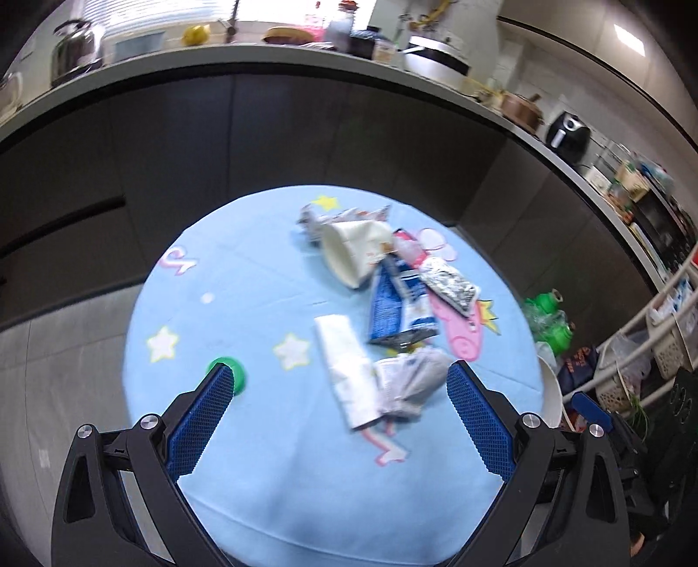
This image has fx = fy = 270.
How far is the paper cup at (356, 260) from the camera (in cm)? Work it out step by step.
Actual size ≈ 8.0 cm
Edges: (355, 221), (358, 286)
Size in the image = √((358 - 355)² + (286 - 221)²) = 65 px
Depth = focal length · actual size / size in the image = 270 · 8.0 / 65 = 33.2 cm
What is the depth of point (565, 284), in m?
1.028
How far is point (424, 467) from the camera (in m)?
0.213
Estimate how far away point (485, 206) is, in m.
1.371
